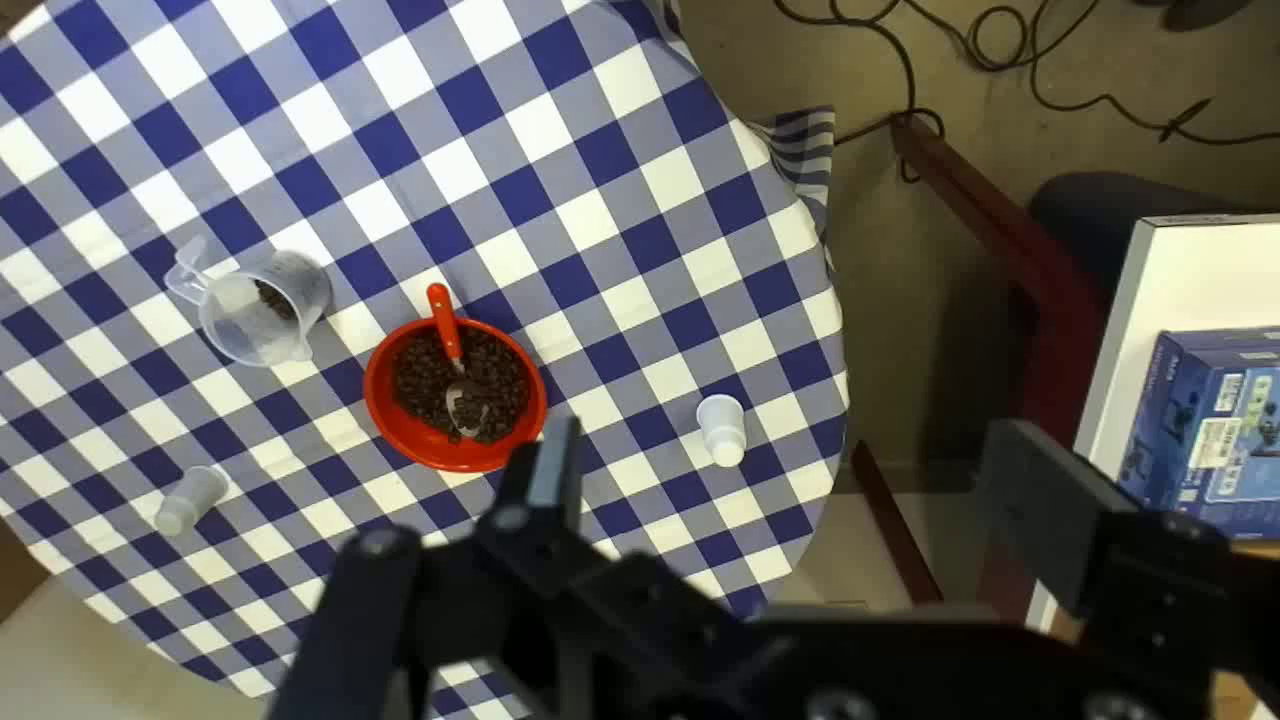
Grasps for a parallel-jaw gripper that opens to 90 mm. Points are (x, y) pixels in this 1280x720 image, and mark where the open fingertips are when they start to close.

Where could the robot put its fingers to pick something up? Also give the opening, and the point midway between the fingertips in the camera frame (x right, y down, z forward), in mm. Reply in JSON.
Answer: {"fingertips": [[693, 437], [754, 427]], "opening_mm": 57, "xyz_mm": [78, 67, 677]}

